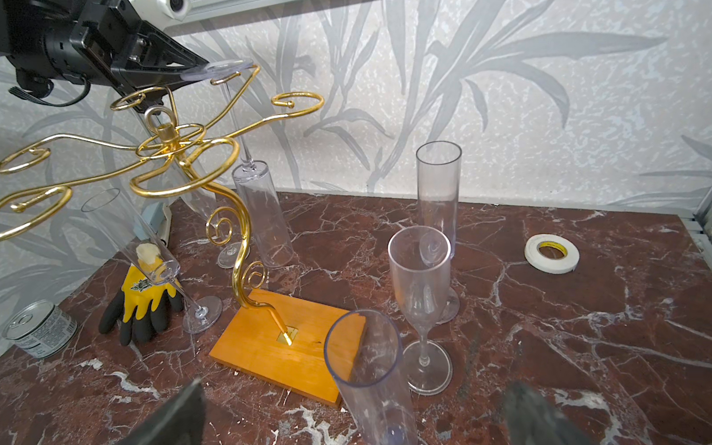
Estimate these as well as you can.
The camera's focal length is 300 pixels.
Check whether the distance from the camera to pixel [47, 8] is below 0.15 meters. no
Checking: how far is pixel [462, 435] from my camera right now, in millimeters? The camera is 337 millimeters from pixel [462, 435].
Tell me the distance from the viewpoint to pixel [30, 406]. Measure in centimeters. The camera is 46.0 centimeters from pixel [30, 406].
